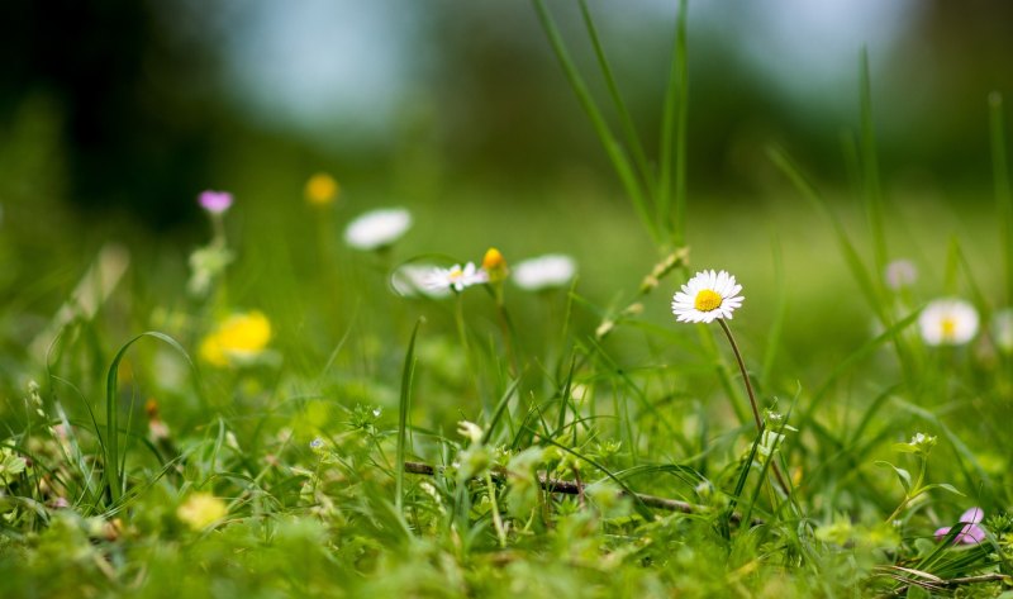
The span of the tall grass blade at <871, 165> from edge to edge is 0.5 cm.
The white daisy flower at <707, 298> is at a depth of 37.9 cm.
Measured end to end, the brown stick is approximately 9.8 cm.
A ruler laid along the white daisy flower at <707, 298> would read about 2.0 cm.
Along the camera's viewing axis, the brown stick is 37.5 cm out.
